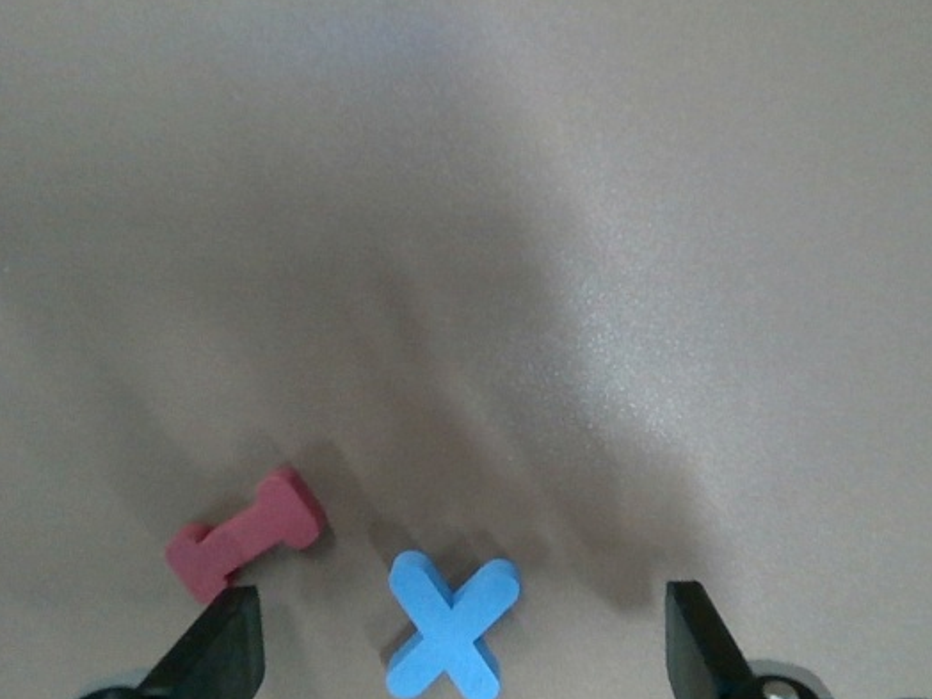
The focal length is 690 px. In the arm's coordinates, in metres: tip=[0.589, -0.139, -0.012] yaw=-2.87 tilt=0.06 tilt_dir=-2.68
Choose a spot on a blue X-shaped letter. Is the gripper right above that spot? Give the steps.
Blue X-shaped letter: at (454, 628)
Going straight down, the gripper lands at: (465, 600)
Offset right in the picture: about -0.002 m
Offset up in the picture: about 0.000 m
Picture right, in the arm's axes = (cos(yaw), sin(yaw)) = (cos(-2.87), sin(-2.87)) = (-0.963, -0.268)
Picture up, in the arm's axes = (-sin(yaw), cos(yaw)) = (0.268, -0.963)
Move = offset right * picture right + offset up * picture up = -0.002 * (-0.963, -0.268) + 0.000 * (0.268, -0.963) = (0.002, 0.001) m
New position = tip + move = (0.589, -0.139) + (0.002, 0.001) = (0.591, -0.138) m
Length of the move = sqrt(0.002^2 + 0.001^2) = 0.002 m
Lined up (within 0.02 m)? 0.002 < 0.02, so yes
